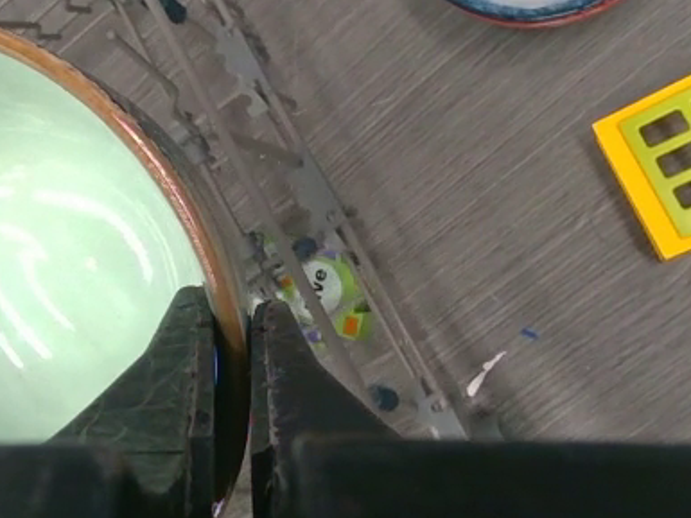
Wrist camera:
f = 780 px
The z-distance from the camera to the surface at (97,135) is 15.0 cm.
From where the picture was taken, the surface at (155,115) is about 45.0 cm away.
The estimated depth of the surface at (575,83) from the camera is 37.5 cm.
Between the surface at (45,140) and the surface at (641,330), the lens is nearest to the surface at (45,140).
Comparing the surface at (284,181) and the surface at (183,319), the smaller distance from the camera belongs to the surface at (183,319).
distance from the surface at (97,135) to the surface at (183,319) is roughly 5.1 cm
In the real scene, the surface at (155,115) and the surface at (284,181) are separated by 9.8 cm, point to point.
